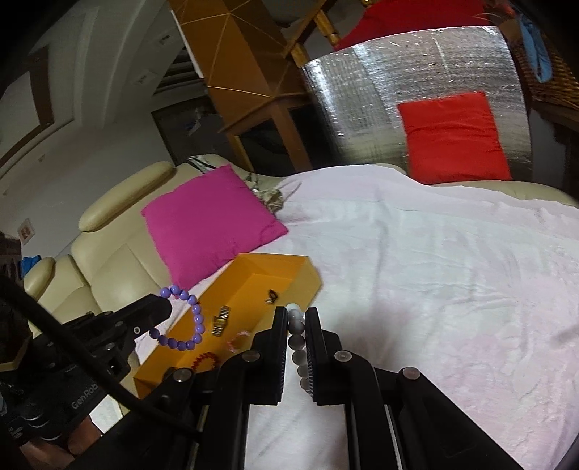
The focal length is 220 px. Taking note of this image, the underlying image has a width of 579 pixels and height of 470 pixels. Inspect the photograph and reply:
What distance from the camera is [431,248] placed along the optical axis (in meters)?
0.339

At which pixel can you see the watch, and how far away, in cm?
(222,319), 39.9 cm

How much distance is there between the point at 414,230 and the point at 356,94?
78.1cm

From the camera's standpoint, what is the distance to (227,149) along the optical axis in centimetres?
396.6

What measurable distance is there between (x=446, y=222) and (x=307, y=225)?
1.290 feet

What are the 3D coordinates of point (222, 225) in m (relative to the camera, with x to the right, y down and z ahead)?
(-0.207, -0.086, 0.624)

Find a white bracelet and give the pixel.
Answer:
[297, 340]

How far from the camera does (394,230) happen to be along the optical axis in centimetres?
43.4

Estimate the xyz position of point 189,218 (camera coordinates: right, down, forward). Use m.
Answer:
(-0.316, -0.110, 0.619)

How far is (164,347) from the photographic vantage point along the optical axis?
349 mm

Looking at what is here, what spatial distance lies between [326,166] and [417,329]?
3.287 feet

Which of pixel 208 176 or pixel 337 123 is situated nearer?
pixel 208 176

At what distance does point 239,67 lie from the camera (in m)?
0.757

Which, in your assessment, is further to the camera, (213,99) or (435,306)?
(213,99)

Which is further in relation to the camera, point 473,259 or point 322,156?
point 322,156

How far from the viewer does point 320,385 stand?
0.067 metres

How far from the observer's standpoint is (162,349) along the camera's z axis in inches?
13.59

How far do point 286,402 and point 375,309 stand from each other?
0.176 meters

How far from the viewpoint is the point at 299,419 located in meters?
0.206
